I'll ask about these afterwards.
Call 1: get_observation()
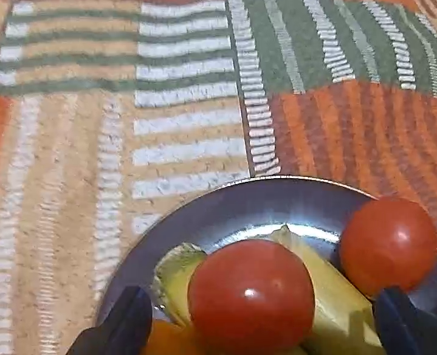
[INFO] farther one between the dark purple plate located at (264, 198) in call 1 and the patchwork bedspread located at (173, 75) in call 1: patchwork bedspread
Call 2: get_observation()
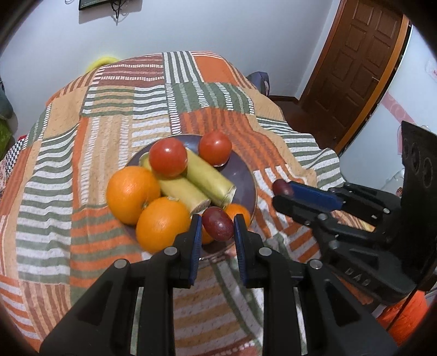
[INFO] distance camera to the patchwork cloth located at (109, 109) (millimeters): 273
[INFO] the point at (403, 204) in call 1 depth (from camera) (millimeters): 157
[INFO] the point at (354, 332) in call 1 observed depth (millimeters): 140
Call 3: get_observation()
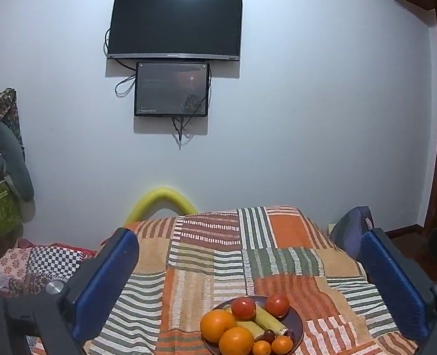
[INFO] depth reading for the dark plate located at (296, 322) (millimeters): 462
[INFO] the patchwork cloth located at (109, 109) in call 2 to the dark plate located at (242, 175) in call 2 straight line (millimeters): 298
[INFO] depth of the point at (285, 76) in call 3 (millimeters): 1478
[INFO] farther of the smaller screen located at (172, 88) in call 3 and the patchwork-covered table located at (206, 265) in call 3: smaller screen
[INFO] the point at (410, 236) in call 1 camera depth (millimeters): 148
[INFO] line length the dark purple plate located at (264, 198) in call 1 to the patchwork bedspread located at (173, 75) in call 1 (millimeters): 133
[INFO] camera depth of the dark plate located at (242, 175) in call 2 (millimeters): 243
